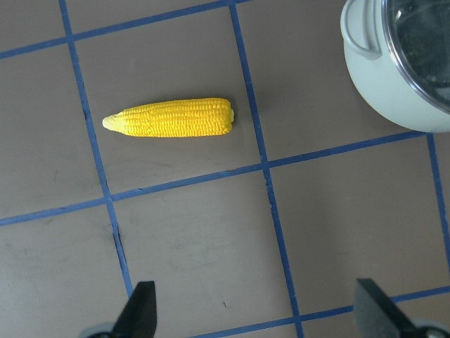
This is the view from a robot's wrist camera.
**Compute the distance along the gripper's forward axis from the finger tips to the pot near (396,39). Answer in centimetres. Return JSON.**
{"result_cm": 18.5}

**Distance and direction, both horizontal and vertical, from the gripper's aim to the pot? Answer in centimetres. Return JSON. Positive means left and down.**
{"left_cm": -15.9, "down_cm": -17.1}

